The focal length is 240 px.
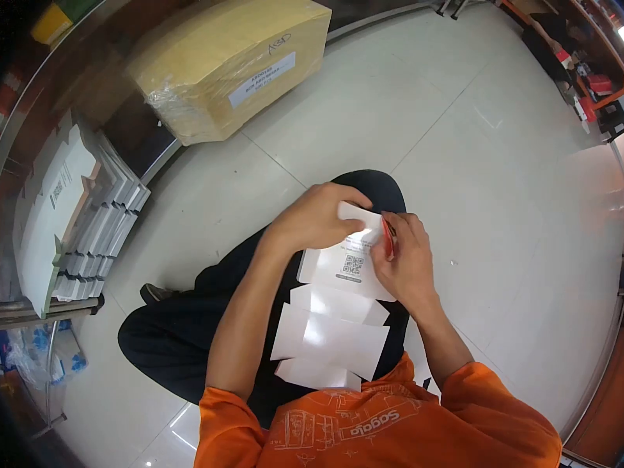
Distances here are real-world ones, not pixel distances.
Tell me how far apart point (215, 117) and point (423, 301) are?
43.7 cm

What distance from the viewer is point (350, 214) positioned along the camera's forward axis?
1.149 feet

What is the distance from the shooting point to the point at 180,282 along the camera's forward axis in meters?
0.477

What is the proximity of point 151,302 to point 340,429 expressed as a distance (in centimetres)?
43.3

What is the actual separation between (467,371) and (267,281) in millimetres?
318

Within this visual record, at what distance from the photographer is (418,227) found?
302 millimetres

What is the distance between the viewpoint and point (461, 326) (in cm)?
53.8

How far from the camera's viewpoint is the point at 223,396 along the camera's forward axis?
228 millimetres

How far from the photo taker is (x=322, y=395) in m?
0.320

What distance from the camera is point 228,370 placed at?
0.800 ft

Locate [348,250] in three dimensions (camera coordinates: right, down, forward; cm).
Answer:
(5.6, 2.5, 35.8)

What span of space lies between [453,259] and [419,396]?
15.27 inches

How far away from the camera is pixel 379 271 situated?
0.301 meters

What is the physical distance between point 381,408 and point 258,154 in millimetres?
597

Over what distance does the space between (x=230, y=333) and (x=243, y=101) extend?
38.4 cm

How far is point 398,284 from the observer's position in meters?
0.283

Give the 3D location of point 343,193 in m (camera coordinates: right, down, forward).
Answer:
(0.038, -0.050, 0.296)

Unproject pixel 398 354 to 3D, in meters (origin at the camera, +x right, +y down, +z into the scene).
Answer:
(0.163, 0.235, 0.398)
